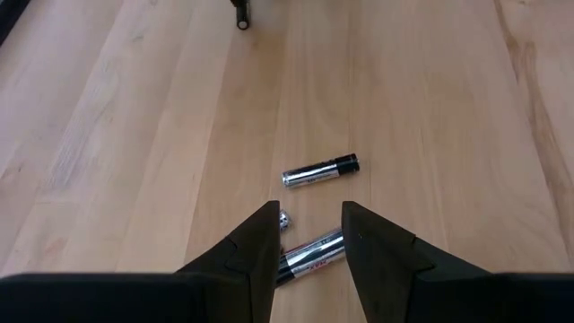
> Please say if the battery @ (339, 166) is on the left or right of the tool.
With respect to the fingers, the battery @ (339, 166) is located on the right.
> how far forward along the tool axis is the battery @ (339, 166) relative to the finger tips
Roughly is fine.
Measured along the approach axis, the fingertips are short of the battery @ (339, 166) by 5 cm.
